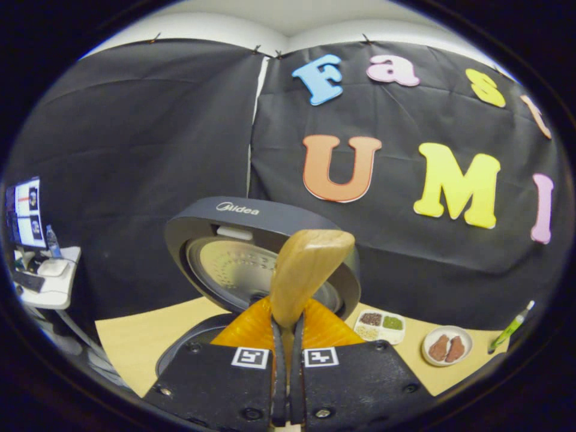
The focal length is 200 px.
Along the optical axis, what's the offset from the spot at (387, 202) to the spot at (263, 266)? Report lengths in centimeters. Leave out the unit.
-41.0
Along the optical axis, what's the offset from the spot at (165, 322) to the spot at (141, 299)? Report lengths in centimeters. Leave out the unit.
42.2
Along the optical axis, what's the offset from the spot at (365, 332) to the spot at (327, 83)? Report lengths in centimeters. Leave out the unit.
21.6
